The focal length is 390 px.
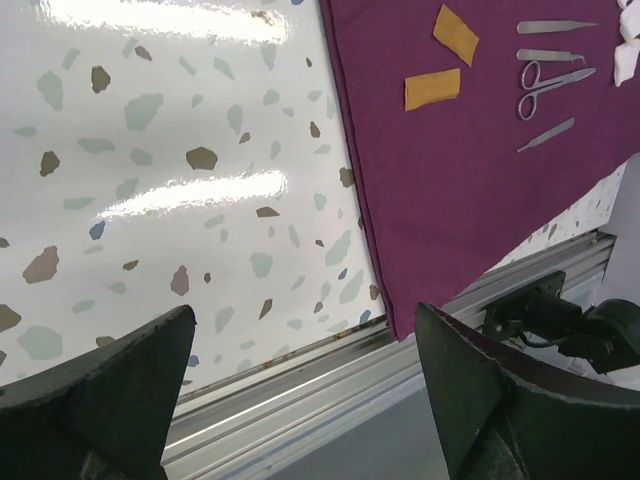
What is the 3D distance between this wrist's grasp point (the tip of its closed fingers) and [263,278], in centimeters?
14.6

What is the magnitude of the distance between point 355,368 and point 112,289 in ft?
0.795

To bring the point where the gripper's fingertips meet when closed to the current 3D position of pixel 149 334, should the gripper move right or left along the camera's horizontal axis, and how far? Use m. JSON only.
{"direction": "left", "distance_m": 0.041}

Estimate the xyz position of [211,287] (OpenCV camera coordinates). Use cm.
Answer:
(-7.9, 3.0, 26.6)

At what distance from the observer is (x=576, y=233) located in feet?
2.019

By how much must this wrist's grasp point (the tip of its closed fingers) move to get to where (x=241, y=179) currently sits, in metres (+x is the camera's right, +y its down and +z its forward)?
(-0.047, -0.066, 0.105)

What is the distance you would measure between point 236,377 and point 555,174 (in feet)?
1.510

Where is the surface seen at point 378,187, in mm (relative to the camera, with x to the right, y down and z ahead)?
(43, -46, 322)

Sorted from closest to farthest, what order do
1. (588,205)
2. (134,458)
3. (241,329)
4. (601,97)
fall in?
(134,458), (241,329), (601,97), (588,205)

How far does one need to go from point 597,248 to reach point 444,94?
0.542 metres

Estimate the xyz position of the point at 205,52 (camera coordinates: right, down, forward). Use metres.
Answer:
(-0.068, -0.106, 0.216)

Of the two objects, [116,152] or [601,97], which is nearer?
[116,152]

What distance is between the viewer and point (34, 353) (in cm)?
21.5

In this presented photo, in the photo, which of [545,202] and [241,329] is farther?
[545,202]

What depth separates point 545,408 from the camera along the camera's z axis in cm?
6.3

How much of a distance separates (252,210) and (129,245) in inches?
3.13

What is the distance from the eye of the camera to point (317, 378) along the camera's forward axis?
0.359m

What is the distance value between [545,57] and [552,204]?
0.656 feet

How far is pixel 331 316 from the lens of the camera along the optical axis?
0.345 m

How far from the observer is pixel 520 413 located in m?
0.071

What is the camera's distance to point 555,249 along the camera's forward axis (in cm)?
58.9

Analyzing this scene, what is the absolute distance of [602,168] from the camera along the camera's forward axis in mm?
576

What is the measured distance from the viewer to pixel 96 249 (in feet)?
0.709

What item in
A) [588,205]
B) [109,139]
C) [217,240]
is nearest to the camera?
[109,139]

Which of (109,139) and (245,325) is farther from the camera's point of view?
(245,325)

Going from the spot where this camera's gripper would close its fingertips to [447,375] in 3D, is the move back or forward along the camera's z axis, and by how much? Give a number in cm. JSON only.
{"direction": "back", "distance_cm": 3.9}

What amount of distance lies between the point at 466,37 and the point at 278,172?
0.205m
